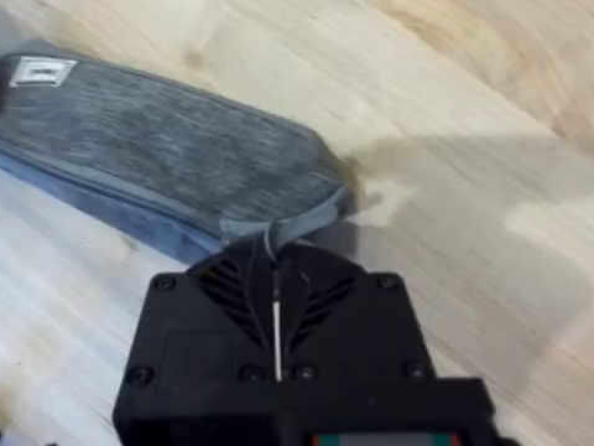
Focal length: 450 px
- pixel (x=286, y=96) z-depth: 0.274 meters
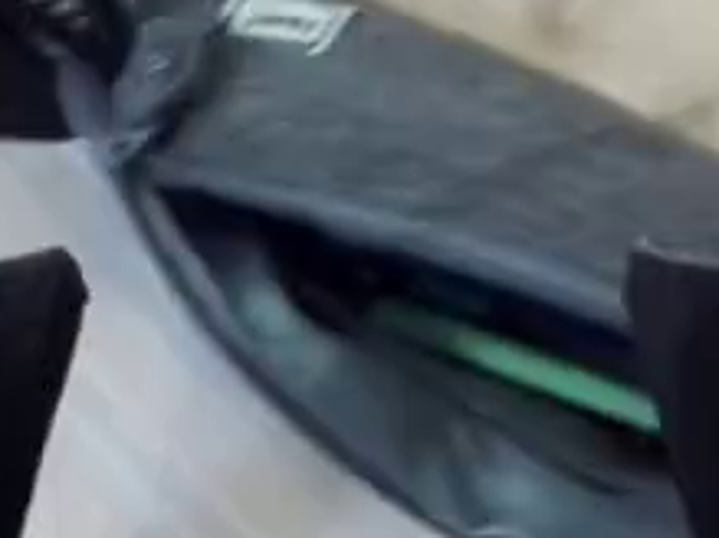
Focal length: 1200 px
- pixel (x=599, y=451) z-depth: 0.331 meters
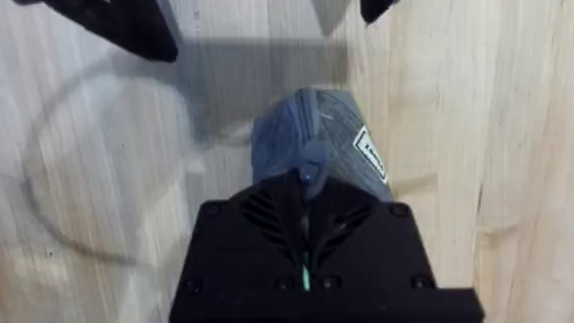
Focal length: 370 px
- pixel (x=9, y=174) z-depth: 0.254 meters
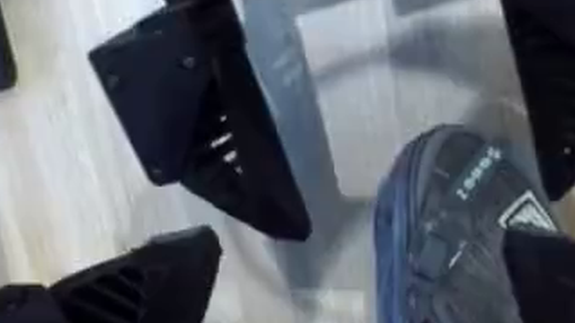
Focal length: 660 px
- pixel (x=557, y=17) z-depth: 0.178 meters
